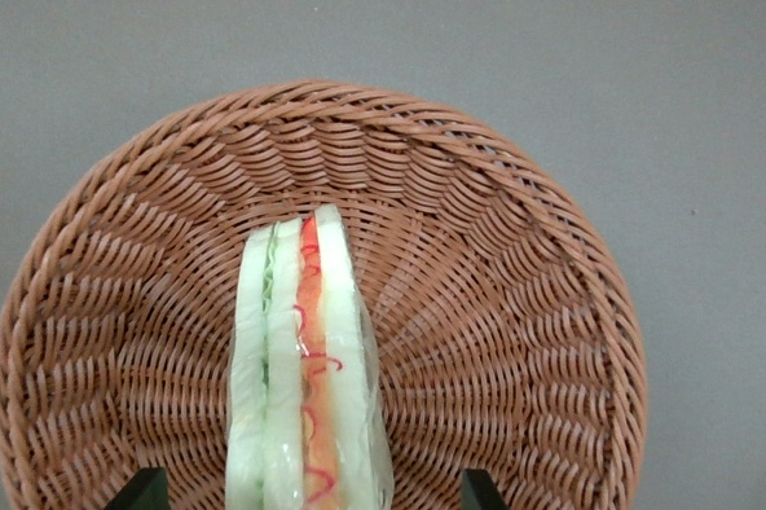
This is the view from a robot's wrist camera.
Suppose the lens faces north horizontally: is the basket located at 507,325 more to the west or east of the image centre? east
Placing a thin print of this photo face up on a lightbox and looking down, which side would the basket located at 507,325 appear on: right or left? right
